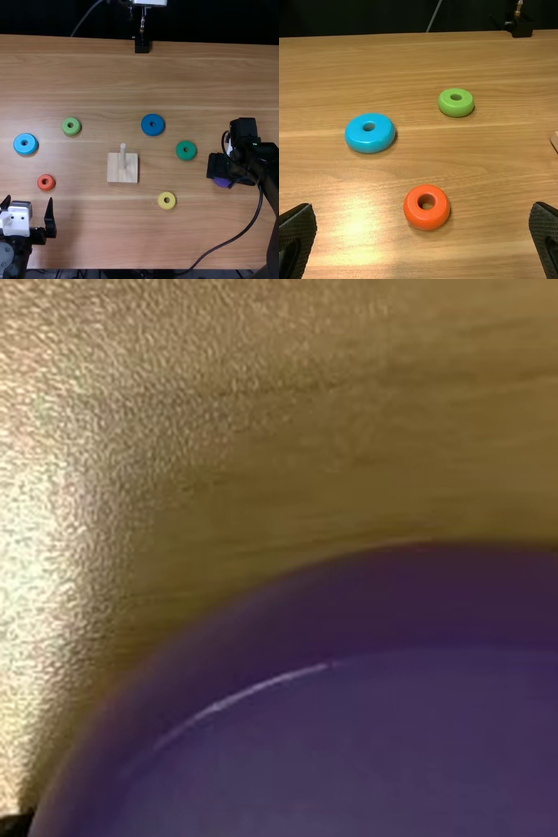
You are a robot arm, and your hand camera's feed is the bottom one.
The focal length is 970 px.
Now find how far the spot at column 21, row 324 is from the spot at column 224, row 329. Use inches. Best guess: 0.7in.
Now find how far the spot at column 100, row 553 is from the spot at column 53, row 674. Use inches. Best guess: 0.5in.
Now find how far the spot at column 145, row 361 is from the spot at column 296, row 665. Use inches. Best guess: 1.2in.
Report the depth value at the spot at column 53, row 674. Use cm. Depth: 9.8cm.
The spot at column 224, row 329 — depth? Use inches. Around 3.3in.
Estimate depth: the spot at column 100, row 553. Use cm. About 9.3cm from the camera.
